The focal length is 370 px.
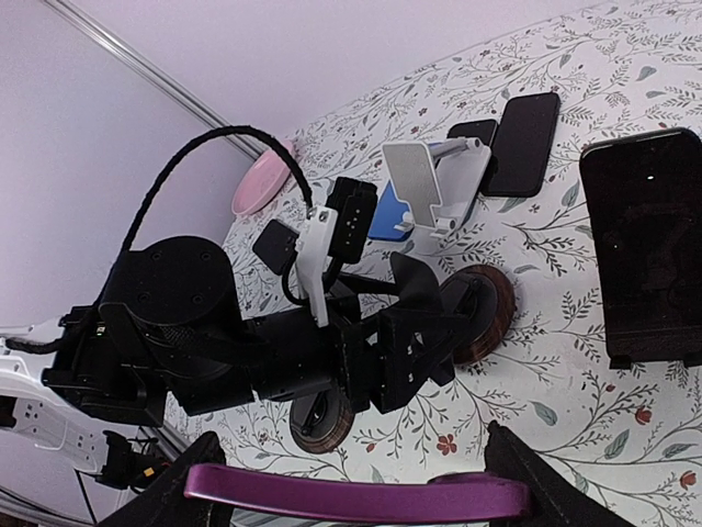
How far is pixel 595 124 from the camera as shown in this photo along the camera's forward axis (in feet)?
1.017

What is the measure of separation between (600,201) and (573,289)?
0.387 feet

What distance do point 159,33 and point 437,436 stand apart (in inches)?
35.81

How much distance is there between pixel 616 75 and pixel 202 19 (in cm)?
73.3

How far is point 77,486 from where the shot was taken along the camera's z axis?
548 millimetres

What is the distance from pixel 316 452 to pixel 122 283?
27.8 centimetres

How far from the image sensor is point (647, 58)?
0.944 ft

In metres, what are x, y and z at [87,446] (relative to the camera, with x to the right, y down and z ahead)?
(-0.374, 0.260, 0.390)

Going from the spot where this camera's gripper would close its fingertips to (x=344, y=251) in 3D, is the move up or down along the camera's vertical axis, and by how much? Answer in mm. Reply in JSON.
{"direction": "up", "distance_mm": 58}

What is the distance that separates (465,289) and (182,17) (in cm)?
76.5

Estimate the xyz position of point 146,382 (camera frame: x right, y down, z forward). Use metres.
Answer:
(-0.126, 0.074, 0.196)

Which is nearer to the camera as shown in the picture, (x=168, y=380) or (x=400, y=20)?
(x=168, y=380)

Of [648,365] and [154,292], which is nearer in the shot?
[154,292]

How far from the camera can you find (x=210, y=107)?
860mm

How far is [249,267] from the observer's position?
0.662m

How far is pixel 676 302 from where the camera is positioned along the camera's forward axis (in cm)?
16.0

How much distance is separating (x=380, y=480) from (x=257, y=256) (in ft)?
1.531

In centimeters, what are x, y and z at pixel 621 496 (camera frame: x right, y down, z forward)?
(17.2, 15.1, 16.3)

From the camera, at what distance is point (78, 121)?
0.638 metres

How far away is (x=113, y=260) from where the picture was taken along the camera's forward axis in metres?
0.696

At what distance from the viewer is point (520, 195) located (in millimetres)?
338

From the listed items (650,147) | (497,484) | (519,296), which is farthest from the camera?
(519,296)

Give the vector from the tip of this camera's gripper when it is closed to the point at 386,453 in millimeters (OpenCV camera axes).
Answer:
(29, 118, 208)

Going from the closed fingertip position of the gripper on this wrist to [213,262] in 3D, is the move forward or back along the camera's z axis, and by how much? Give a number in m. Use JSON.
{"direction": "forward", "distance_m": 0.081}

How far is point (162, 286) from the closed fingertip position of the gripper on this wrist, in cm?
12.1

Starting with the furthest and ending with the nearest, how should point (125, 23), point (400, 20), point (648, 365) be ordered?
point (125, 23)
point (400, 20)
point (648, 365)

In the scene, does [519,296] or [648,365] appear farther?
[519,296]
